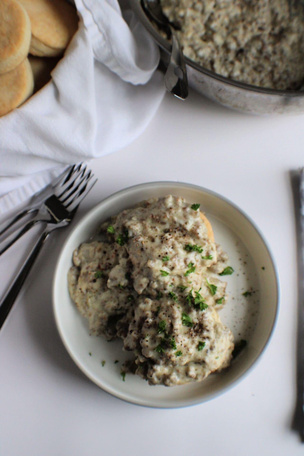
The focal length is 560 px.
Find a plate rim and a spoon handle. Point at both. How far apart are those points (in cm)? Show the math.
Plate rim: pixel (230, 385), depth ≈ 48.6 cm
Spoon handle: pixel (176, 70), depth ≈ 47.4 cm
Difference in the image plane ≈ 27.6 cm
Depth difference = 48.6 − 47.4 = 1.2 cm
Total distance = √(difference in the image plane² + depth difference²) = √(27.6² + 1.2²) = 27.6 cm
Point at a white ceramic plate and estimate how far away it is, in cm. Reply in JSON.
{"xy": [233, 313], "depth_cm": 52.7}
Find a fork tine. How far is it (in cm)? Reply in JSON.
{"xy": [74, 188], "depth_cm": 52.9}
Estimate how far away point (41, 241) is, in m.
0.531
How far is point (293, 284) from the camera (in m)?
0.546
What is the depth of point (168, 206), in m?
0.500
